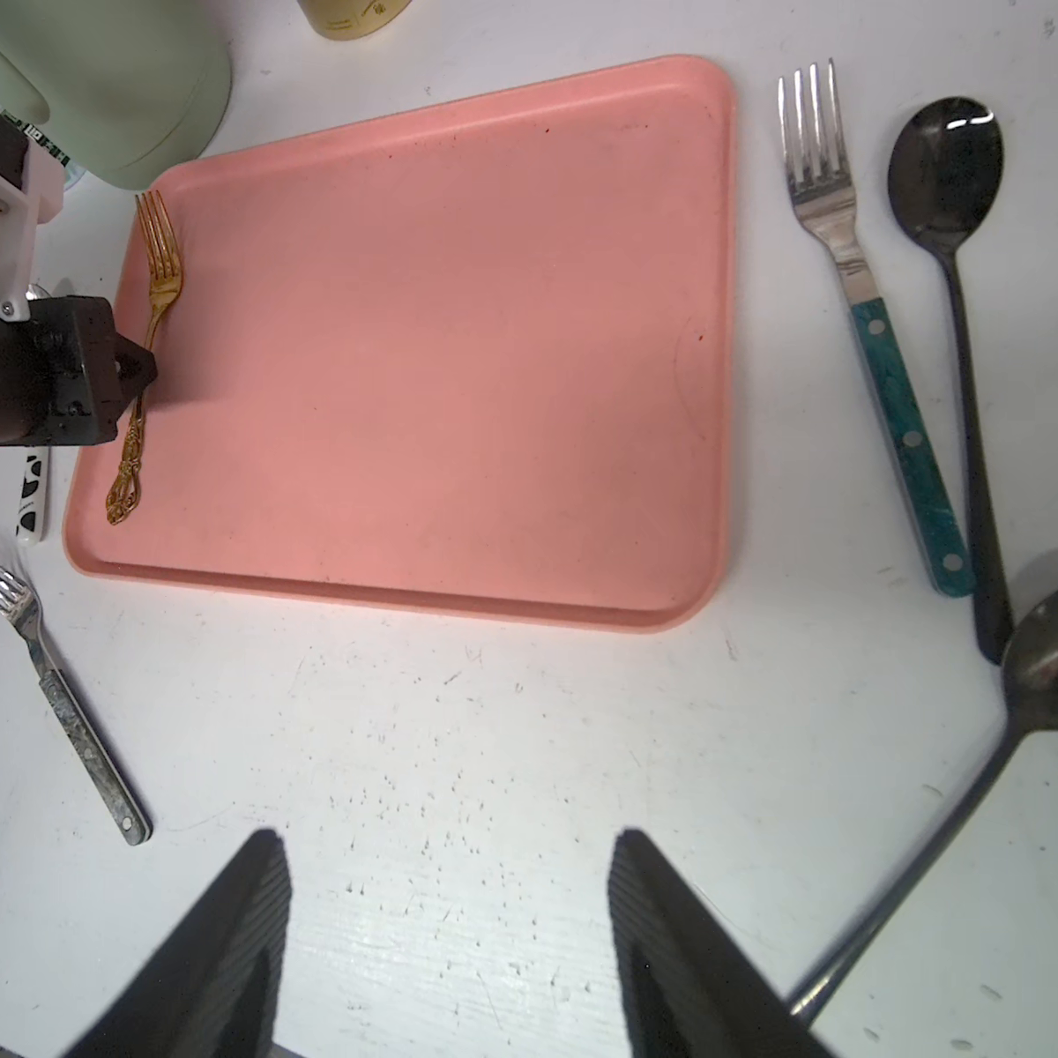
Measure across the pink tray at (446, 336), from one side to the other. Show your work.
Real size: about 27.2 cm
Edge pixels: (392, 605), (408, 113)
Size in the image = sqrt((408 - 392)^2 + (605 - 113)^2) = 492 px
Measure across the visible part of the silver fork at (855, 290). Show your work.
Real size: about 23.1 cm
Edge pixels: (795, 72), (939, 590)
Size in the image = sqrt((939 - 795)^2 + (590 - 72)^2) = 538 px
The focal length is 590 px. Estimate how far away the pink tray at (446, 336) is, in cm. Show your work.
Depth = focal length * real size / size in the image = 590 * 27.2 / 492 = 32.6 cm
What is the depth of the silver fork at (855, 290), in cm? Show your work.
Depth = focal length * real size / size in the image = 590 * 23.1 / 538 = 25.3 cm
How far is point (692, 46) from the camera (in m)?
0.310
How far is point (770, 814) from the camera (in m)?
0.229
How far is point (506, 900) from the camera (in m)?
0.254
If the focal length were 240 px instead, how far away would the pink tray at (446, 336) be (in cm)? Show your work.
Depth = focal length * real size / size in the image = 240 * 27.2 / 492 = 13.3 cm
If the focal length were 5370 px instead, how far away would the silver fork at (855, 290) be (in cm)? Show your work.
Depth = focal length * real size / size in the image = 5370 * 23.1 / 538 = 230.6 cm
